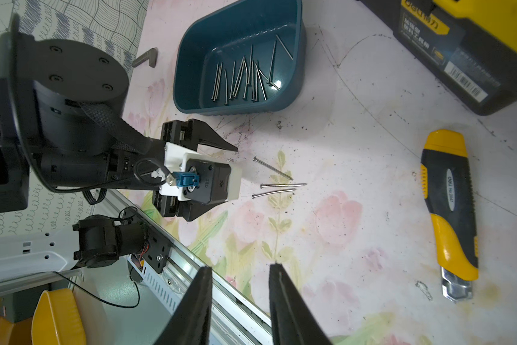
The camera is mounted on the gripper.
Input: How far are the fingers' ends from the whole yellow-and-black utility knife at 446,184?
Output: 23.2 centimeters
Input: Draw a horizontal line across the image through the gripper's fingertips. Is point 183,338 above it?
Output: no
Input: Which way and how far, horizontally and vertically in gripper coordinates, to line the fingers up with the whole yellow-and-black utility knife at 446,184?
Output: right 20.5 centimeters; down 2.1 centimeters
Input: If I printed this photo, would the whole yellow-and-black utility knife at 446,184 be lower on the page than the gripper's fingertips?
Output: no
